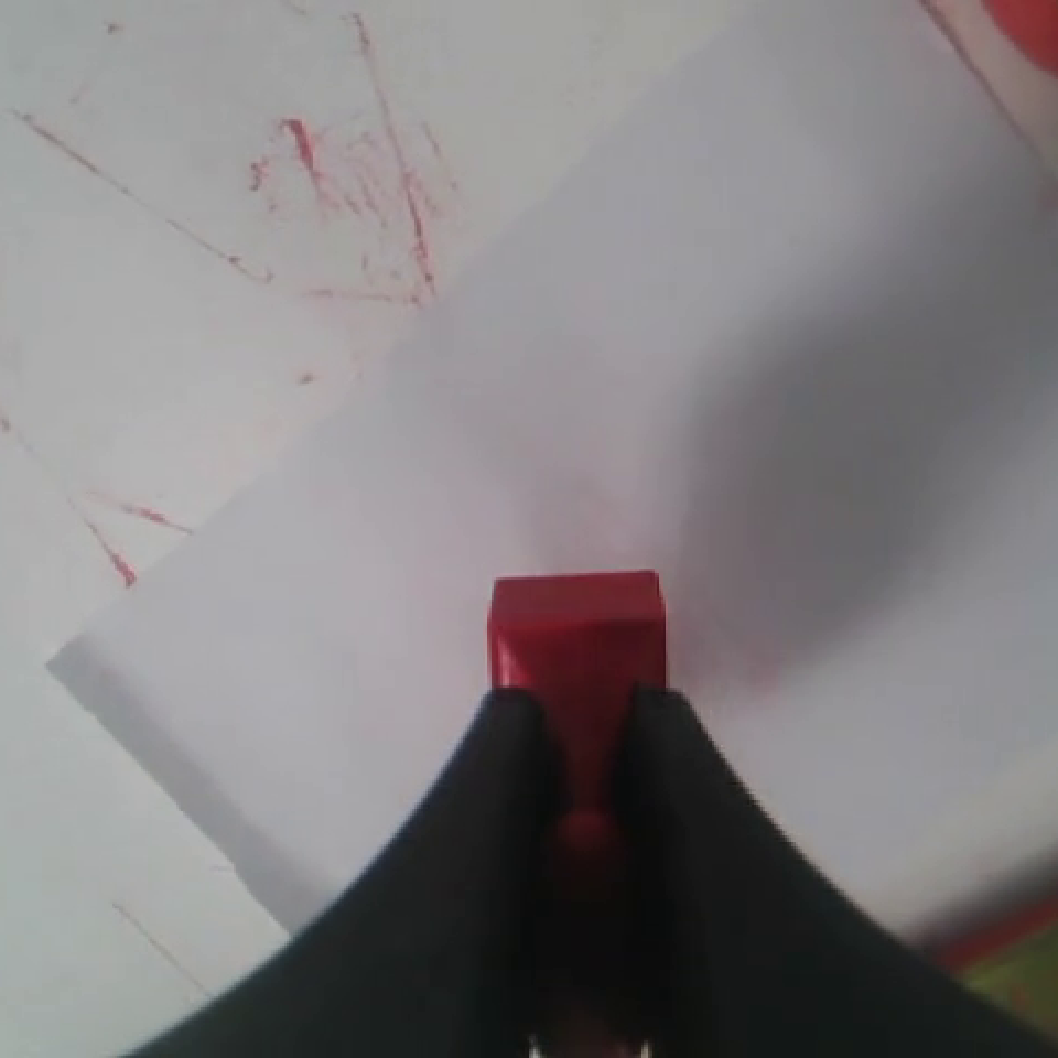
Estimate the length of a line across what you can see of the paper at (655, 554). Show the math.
Real size ~ 10.7 cm
Opposite edges: (452, 294), (894, 860)
Size in pixels = sqrt((894 - 452)**2 + (860 - 294)**2) = 718 px
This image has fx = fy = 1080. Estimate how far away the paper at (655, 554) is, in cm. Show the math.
Distance from the camera = focal length * real size / size in pixels = 1080 * 10.7 / 718 = 16.1 cm
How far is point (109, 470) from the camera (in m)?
0.158
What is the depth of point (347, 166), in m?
0.150
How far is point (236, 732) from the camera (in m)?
0.165
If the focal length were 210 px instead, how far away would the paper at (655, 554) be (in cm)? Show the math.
Distance from the camera = focal length * real size / size in pixels = 210 * 10.7 / 718 = 3.1 cm
